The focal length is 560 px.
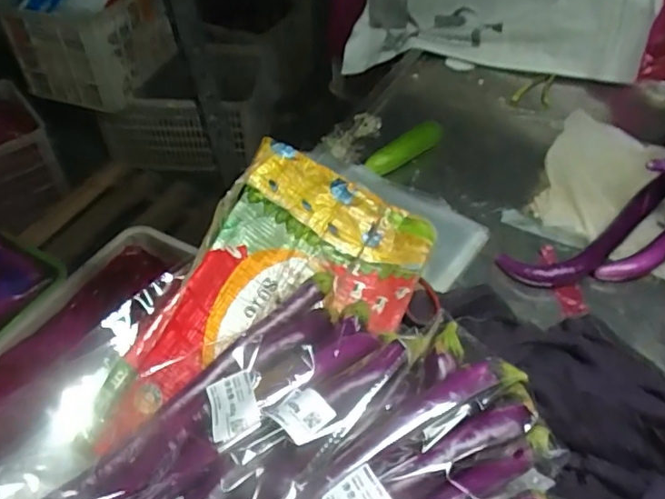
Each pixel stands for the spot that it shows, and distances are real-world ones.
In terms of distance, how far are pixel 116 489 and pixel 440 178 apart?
0.516 metres

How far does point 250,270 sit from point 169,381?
5.53 inches

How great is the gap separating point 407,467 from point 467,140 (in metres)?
0.516

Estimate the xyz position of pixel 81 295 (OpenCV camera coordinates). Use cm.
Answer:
(-50.0, 9.2, 107.2)

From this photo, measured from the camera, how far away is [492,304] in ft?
1.903

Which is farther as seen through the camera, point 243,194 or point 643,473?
point 243,194

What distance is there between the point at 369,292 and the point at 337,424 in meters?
0.188

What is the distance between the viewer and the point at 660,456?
46.8 cm

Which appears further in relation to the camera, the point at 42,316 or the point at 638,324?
the point at 42,316

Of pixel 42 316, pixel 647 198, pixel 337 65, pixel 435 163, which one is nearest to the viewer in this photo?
pixel 647 198

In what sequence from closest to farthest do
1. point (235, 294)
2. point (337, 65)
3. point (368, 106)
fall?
1. point (235, 294)
2. point (368, 106)
3. point (337, 65)

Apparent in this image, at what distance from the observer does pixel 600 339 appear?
0.560 metres

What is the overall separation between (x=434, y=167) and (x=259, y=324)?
341mm

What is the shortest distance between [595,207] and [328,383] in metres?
0.418

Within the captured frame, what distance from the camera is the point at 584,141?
0.748 metres

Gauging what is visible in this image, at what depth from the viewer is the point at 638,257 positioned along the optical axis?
0.628 m

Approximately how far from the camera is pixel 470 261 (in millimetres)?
653

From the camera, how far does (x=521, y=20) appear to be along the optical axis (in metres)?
0.892

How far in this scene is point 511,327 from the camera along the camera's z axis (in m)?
0.557

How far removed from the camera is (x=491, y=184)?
72.6 cm

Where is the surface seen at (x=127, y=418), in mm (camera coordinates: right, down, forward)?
(-186, 154, 494)

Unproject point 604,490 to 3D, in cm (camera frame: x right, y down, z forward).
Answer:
(21.2, 18.9, 45.8)

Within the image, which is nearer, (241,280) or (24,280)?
(241,280)
